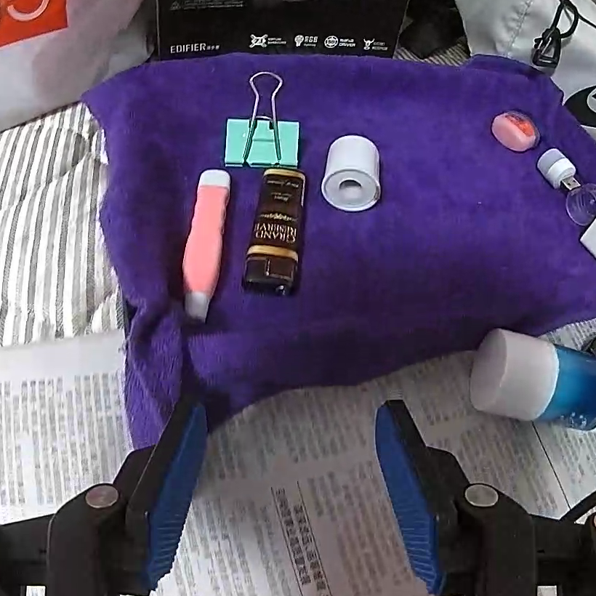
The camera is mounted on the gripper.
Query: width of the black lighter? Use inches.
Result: 0.9
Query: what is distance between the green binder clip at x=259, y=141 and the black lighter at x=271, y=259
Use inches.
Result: 3.3
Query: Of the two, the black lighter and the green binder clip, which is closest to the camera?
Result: black lighter
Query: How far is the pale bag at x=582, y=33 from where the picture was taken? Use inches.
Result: 10.4
